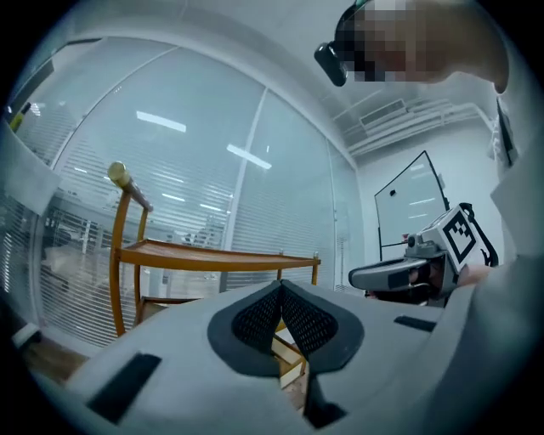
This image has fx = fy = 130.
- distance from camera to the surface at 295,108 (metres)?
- 1.24 m
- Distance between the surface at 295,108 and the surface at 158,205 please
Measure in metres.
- 1.66 m
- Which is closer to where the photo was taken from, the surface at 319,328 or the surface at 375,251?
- the surface at 319,328
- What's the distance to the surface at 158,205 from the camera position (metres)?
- 0.47 m
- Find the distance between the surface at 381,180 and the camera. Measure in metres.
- 1.89 m
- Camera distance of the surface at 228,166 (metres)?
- 0.69 m
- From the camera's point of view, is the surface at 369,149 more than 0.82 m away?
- yes
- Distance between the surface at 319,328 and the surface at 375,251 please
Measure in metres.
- 2.36 m
